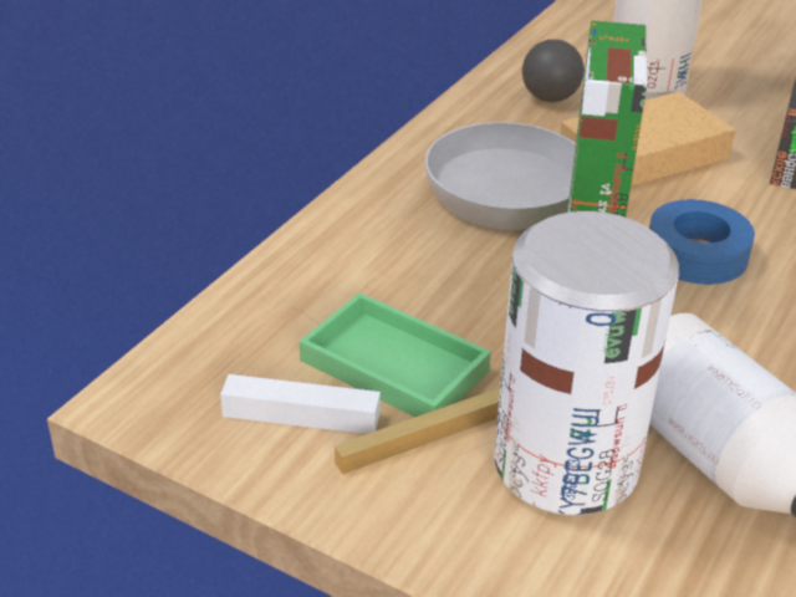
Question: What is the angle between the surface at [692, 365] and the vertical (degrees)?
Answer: 63

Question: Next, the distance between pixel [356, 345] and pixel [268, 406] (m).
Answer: 0.068

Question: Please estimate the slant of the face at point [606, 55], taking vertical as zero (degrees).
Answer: 90

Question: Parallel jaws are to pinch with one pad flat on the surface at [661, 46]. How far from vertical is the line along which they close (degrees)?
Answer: 90

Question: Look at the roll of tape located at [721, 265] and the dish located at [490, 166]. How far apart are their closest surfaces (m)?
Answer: 0.044

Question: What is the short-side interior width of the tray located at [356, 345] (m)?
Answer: 0.045

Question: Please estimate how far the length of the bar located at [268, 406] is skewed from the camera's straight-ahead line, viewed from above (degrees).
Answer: 82

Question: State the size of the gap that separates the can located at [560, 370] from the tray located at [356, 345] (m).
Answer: 0.031

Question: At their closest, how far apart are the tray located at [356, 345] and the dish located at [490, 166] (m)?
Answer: 0.100

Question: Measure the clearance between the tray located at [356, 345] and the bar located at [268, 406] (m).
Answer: 0.008

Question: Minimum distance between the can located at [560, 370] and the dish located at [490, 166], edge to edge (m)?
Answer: 0.154

